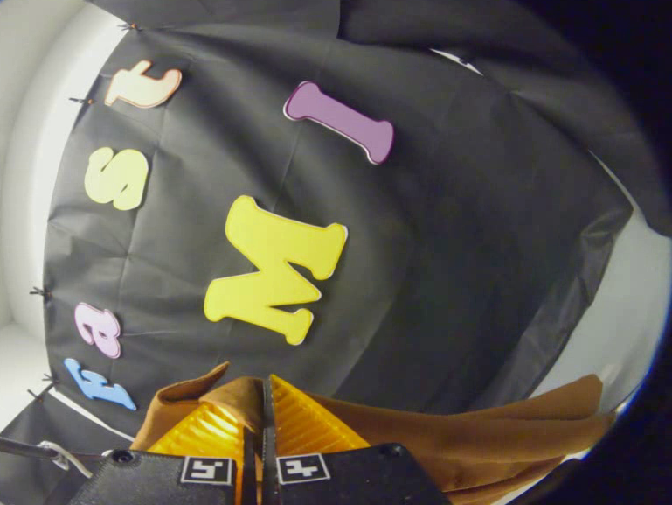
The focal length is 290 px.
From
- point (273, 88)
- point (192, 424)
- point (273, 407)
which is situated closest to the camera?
point (192, 424)

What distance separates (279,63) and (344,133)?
0.30 meters

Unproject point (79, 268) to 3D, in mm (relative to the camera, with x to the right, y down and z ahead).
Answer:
(-760, 45, 579)

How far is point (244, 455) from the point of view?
71mm

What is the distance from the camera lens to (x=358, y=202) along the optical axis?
2.106 feet

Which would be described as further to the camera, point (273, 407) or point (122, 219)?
point (122, 219)

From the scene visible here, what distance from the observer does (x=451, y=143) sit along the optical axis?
67.5 centimetres

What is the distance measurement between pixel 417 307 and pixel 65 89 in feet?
5.53

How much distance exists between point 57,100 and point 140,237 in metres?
1.02

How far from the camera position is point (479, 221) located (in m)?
0.71

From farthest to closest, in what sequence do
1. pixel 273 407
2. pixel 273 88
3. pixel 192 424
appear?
pixel 273 88 > pixel 273 407 > pixel 192 424

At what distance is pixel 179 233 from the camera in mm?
604

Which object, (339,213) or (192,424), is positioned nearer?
(192,424)

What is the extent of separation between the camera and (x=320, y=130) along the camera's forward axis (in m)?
0.62

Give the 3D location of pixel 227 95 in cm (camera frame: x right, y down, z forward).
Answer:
(-24.4, -47.2, 58.7)

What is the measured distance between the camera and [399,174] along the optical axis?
66.1 cm

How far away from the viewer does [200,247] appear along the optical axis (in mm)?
612

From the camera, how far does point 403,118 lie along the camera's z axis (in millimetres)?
649

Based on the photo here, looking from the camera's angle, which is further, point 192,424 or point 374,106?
point 374,106

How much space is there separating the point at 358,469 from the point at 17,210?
1755 millimetres

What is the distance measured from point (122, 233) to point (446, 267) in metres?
0.88

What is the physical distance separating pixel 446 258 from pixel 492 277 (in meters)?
0.20

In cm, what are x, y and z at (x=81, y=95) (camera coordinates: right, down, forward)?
(-92.1, -76.7, 59.2)
